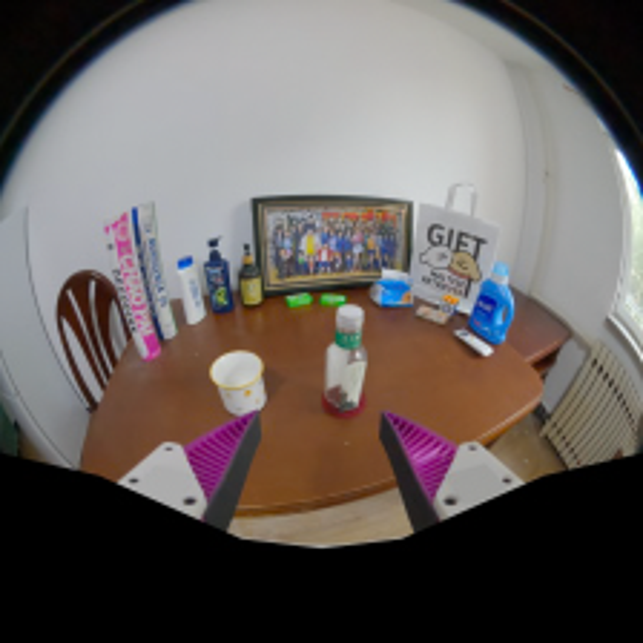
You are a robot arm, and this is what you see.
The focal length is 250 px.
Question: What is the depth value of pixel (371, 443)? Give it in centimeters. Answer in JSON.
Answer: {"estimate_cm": 39.0}

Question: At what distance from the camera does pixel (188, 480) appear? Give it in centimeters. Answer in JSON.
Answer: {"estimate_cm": 6.6}

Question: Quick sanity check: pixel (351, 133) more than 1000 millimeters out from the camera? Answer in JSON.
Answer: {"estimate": false}

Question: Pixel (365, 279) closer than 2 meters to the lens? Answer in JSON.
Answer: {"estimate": true}

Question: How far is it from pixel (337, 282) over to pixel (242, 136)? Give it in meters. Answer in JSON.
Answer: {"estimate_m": 0.636}

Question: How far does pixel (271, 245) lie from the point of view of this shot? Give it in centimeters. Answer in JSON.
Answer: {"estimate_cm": 80.7}

